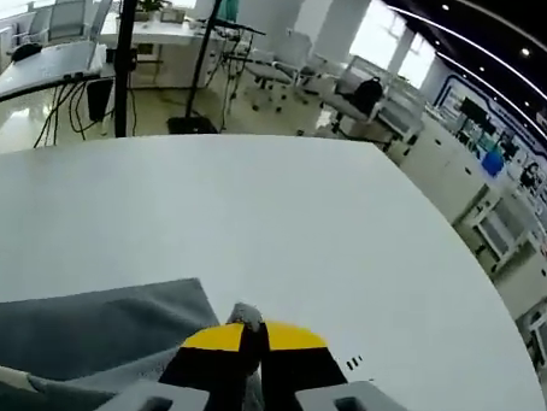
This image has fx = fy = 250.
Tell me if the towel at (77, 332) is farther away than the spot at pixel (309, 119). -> Nope.
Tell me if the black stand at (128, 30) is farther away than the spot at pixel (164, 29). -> Nope.
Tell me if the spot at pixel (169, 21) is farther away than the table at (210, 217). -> Yep.
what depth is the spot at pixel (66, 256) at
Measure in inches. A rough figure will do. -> Around 9 in.
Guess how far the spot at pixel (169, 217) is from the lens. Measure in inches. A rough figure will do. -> Around 13 in.
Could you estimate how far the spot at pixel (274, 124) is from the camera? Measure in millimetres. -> Around 2396 mm.
